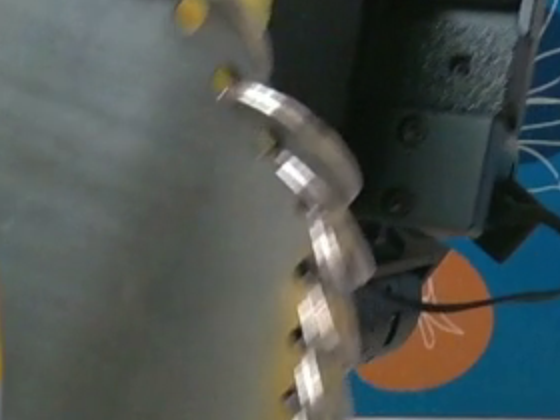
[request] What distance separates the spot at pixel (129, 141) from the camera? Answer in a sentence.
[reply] Along the camera's viewing axis, the spot at pixel (129, 141) is 97 millimeters out.
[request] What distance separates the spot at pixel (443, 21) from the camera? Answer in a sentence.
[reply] Along the camera's viewing axis, the spot at pixel (443, 21) is 164 millimeters out.
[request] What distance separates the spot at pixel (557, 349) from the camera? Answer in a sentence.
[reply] Along the camera's viewing axis, the spot at pixel (557, 349) is 817 millimeters out.
